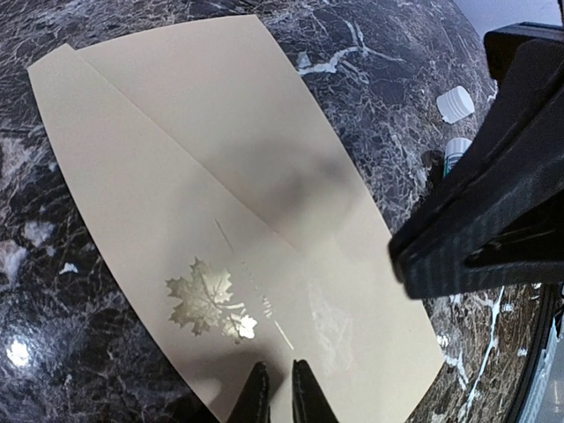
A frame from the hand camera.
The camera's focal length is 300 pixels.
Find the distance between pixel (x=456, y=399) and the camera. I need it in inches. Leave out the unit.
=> 6
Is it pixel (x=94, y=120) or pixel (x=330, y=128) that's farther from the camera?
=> pixel (x=330, y=128)
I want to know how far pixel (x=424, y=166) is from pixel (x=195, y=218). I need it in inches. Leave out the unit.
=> 6
